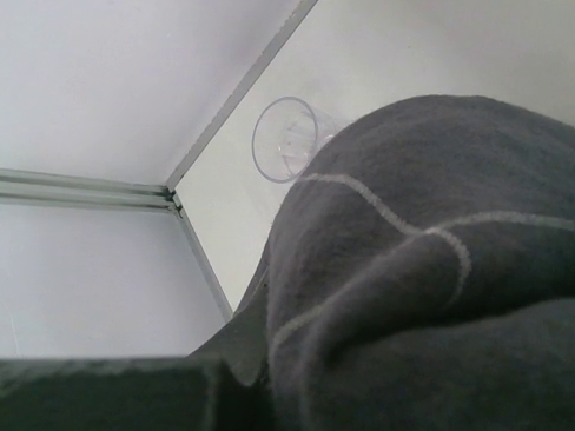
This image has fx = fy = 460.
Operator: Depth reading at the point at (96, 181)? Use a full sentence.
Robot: The camera sees the point at (96, 181) at a depth of 0.655 m.
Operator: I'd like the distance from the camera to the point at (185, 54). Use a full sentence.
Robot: The depth of the point at (185, 54) is 0.559 m.
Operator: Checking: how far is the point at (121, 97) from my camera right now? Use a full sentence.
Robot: The point at (121, 97) lies at roughly 0.564 m from the camera.
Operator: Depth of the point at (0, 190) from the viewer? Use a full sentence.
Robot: The depth at the point at (0, 190) is 0.555 m.
